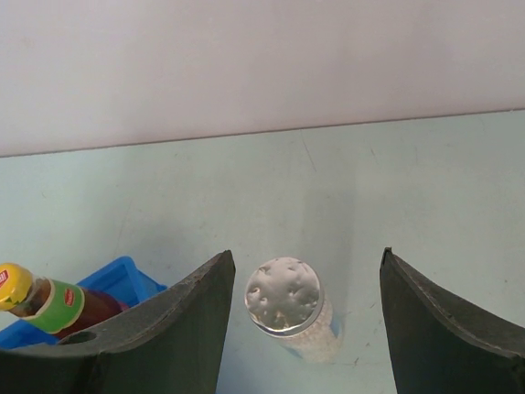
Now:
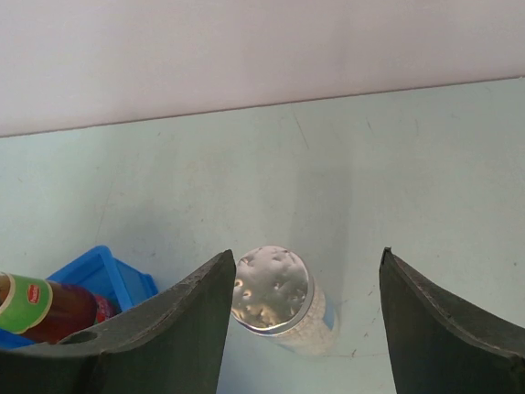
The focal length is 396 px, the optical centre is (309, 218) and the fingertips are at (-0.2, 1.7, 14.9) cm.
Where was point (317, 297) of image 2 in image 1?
[326, 305]
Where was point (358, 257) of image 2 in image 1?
[362, 272]
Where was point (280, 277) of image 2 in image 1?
[294, 285]
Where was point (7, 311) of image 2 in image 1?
[47, 312]
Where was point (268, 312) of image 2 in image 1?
[283, 316]
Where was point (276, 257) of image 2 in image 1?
[291, 267]
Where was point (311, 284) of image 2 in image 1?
[321, 292]
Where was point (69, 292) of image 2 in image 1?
[98, 298]
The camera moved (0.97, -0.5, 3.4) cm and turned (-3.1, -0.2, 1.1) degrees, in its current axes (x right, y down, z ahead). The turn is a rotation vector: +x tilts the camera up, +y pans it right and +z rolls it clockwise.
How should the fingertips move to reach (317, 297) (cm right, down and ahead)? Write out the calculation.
In image 1: (326, 305)
Lens distortion: small
With the camera's turn undone = (326, 305) rotated by (3.1, 0.2, -1.1) degrees = (329, 282)
Shift in y = 282 − 297 = -15 px
Pixels from centre = 282 − 218 = 64 px
Depth = (focal length × move down − pixels from centre × move ahead) ÷ shift = (396 × (-0.5) − 64 × 3.4) ÷ (-15) = (-198 − 217.6) ÷ (-15) = -415.6 ÷ (-15) = 27.7 cm
Right of the camera = (x − centre x) × depth ÷ focal length = (317 − 309) × 27.7 ÷ 396 = 0.6 cm
Down from the camera = (y − centre y) × depth ÷ focal length = (297 − 218) × 27.7 ÷ 396 = 5.5 cm
Offset = (right, down, depth) − fingertips = (0.6, 5.5, 27.7) − (-0.2, 1.7, 14.9) = (0.8, 3.8, 12.8) cm
Between the fingers? no
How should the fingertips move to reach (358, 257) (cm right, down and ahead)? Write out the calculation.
In image 1: (362, 272)
Lens distortion: small
With the camera's turn undone = (362, 272) rotated by (3.1, 0.2, -1.1) degrees = (364, 249)
Shift in y = 249 − 257 = -8 px, too small to triangulate
Depth by eye ≈ 40.8 cm
Right of the camera = (x − centre x) × depth ÷ focal length = (358 − 309) × 40.8 ÷ 396 = 5.0 cm
Down from the camera = (y − centre y) × depth ÷ focal length = (257 − 218) × 40.8 ÷ 396 = 4.0 cm
Offset = (right, down, depth) − fingertips = (5.0, 4.0, 40.8) − (-0.2, 1.7, 14.9) = (5.2, 2.3, 25.9) cm
Between the fingers? no
